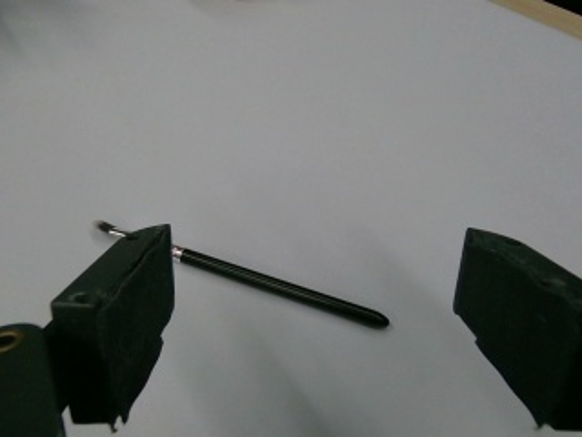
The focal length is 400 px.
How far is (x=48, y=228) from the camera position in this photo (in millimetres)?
203

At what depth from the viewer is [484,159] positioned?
0.796 ft

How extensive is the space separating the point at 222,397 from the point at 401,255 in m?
0.107

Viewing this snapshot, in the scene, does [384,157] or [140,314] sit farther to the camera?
[384,157]

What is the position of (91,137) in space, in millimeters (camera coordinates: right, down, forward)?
(-126, -51, 245)

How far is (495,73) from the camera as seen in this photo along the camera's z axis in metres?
0.296

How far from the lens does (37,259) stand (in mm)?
192

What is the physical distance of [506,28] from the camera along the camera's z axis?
33.7 cm

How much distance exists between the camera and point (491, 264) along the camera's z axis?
0.087m

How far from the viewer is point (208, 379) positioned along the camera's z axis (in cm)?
16.2

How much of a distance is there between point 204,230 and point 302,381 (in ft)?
0.295

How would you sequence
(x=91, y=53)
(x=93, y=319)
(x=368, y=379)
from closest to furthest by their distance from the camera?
(x=93, y=319) → (x=368, y=379) → (x=91, y=53)

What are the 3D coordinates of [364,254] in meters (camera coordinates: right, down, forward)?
(0.037, 0.018, 0.200)

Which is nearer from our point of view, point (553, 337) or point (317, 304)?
point (553, 337)

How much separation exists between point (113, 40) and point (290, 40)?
5.60 inches

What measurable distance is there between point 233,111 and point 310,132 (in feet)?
0.176

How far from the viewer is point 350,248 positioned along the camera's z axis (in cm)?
20.2

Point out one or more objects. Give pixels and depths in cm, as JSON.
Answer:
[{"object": "white table", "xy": [328, 119], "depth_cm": 26.1}, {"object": "thin black brush", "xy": [255, 277], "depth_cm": 18.7}]
